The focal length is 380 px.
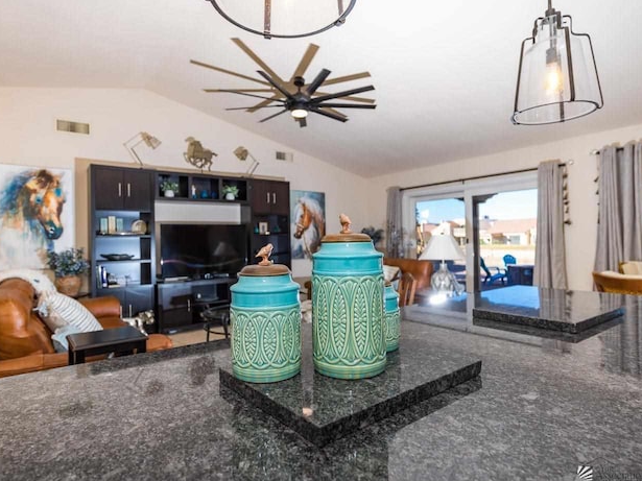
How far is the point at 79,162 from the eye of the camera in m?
4.59

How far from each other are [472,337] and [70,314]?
2.45 metres

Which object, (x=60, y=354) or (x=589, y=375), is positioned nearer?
(x=589, y=375)

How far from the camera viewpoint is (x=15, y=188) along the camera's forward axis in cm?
423

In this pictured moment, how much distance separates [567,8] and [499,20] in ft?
1.42

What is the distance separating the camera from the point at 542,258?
15.5 feet

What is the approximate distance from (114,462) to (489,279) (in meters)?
5.90

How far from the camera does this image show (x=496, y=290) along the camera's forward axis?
200 centimetres

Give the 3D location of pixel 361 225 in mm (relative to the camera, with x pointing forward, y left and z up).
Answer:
(7259, -782, 282)

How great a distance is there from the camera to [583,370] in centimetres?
83

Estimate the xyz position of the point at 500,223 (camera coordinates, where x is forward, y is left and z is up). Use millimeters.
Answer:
(5441, -2588, 242)

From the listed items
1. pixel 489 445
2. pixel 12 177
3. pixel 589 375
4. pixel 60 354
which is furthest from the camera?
pixel 12 177

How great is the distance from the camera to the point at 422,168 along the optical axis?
6255 mm

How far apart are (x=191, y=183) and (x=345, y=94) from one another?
302cm

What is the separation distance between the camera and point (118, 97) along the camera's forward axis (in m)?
4.84

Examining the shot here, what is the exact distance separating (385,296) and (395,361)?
0.14 metres

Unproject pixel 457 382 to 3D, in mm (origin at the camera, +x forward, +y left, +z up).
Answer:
(737, -267, -277)

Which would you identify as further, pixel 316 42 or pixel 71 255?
pixel 71 255

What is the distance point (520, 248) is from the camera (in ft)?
17.2

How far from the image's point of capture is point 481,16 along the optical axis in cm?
283

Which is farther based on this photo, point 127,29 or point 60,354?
point 127,29

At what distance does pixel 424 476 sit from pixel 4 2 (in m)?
3.93

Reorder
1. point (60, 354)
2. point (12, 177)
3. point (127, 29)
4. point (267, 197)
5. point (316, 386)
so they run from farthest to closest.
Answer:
point (267, 197)
point (12, 177)
point (127, 29)
point (60, 354)
point (316, 386)
